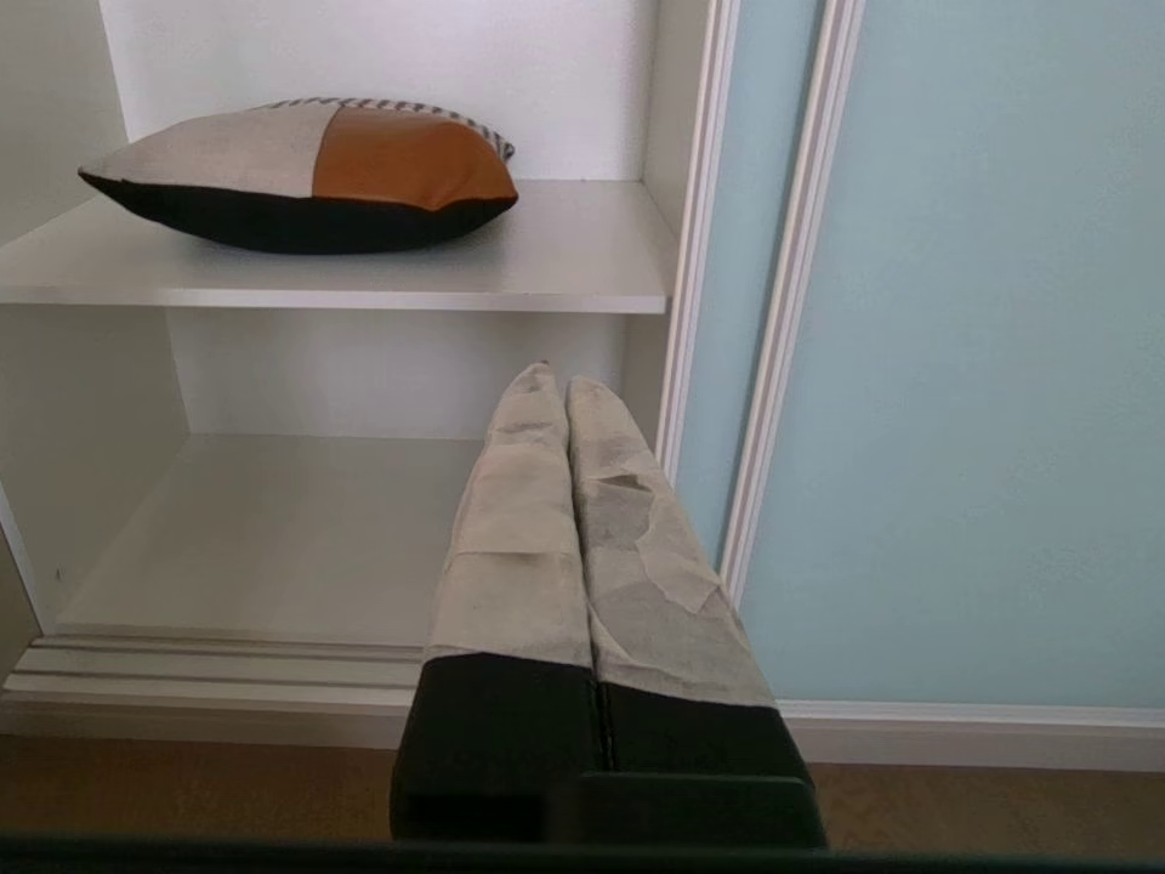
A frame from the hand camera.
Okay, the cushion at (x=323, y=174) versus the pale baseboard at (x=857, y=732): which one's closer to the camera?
The cushion.
